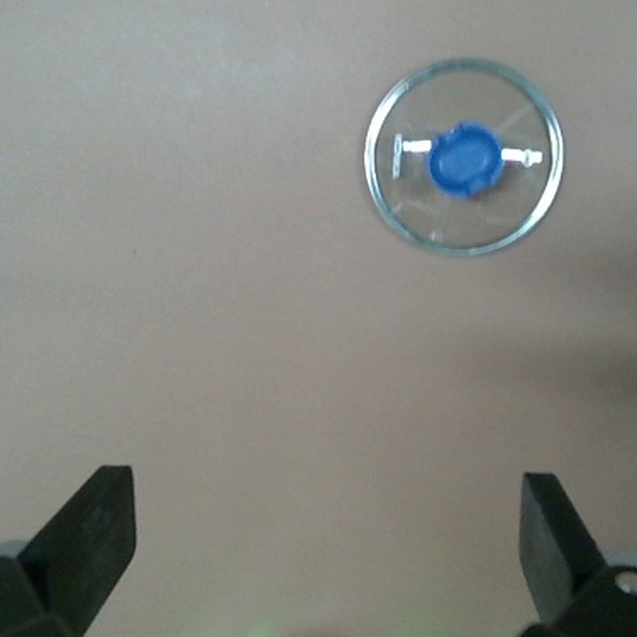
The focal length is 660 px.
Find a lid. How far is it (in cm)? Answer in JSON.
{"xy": [463, 144], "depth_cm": 53.2}
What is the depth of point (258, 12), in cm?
57.5
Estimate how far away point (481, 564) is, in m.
0.650
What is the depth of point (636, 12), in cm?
55.2
